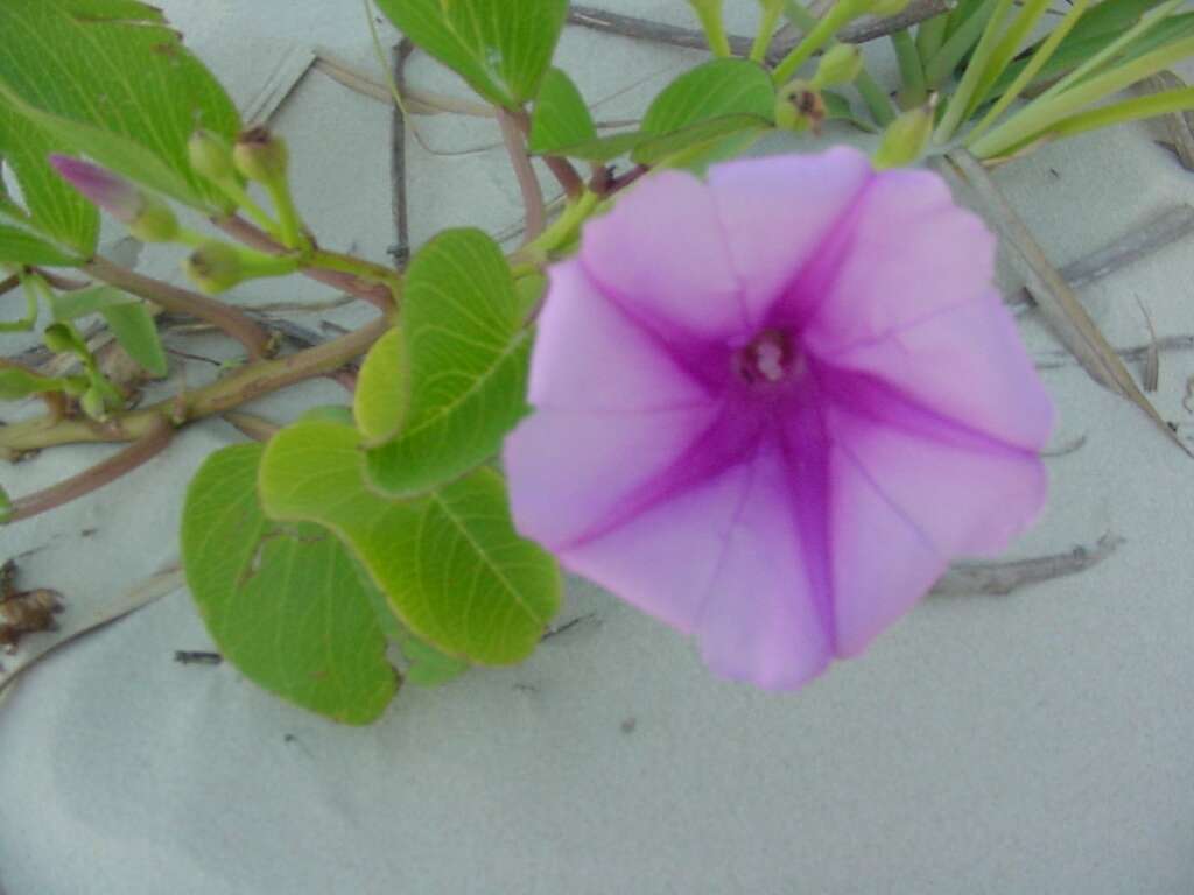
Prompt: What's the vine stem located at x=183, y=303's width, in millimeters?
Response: ~4 mm

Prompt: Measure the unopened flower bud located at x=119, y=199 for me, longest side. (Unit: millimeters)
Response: ~19 mm

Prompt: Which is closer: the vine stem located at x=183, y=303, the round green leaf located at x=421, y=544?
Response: The round green leaf

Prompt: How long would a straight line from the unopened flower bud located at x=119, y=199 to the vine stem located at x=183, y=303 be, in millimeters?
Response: ~54 mm

